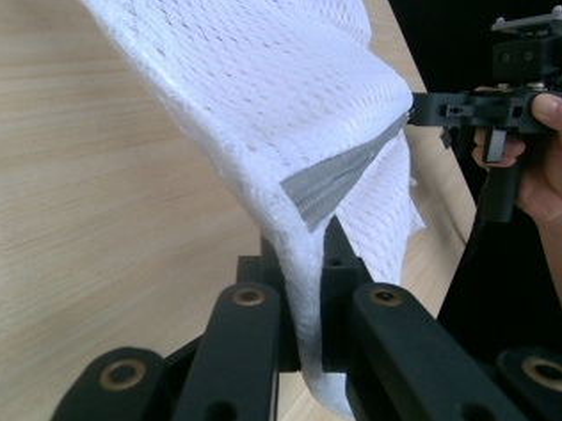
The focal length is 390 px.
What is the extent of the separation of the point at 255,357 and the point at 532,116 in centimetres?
29.5

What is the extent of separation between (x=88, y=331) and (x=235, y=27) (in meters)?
0.151

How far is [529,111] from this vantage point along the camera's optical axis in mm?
273

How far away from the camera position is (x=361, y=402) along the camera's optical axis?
0.235ft

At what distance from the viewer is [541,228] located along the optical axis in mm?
331

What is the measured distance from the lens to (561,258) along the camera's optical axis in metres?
0.332

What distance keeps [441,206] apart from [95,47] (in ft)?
1.344

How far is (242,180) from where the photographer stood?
9.0 centimetres

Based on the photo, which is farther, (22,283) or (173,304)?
(173,304)

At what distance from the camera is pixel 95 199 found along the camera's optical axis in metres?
0.130

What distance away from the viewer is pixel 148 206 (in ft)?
0.480

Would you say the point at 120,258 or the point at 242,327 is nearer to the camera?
the point at 242,327

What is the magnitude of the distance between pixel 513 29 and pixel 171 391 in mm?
354

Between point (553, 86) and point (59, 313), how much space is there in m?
0.347

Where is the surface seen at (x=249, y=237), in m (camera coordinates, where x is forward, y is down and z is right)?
(0.186, 0.013, -0.015)

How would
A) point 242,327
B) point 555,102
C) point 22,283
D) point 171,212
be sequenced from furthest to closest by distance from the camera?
point 555,102, point 171,212, point 22,283, point 242,327

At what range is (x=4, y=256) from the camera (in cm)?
10.4

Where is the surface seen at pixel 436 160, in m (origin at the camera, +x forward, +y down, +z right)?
(0.495, -0.062, 0.194)

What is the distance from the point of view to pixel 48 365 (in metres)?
0.106

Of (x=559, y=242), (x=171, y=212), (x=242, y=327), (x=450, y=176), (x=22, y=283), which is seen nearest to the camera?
(x=242, y=327)

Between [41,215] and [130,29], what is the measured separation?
0.223 feet

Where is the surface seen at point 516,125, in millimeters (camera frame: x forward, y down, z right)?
(272, -58, 160)

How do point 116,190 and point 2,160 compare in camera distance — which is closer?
point 2,160
